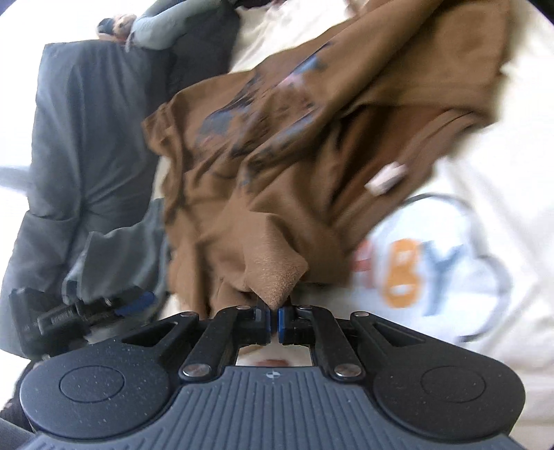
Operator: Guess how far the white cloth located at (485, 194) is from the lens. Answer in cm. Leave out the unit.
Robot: 12.1
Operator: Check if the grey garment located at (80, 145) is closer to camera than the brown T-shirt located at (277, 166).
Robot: no
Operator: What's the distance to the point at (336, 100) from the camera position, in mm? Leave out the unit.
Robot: 182
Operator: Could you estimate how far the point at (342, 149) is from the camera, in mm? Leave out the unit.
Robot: 204
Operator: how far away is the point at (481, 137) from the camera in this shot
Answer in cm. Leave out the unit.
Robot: 12.4
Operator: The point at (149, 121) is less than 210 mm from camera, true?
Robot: no
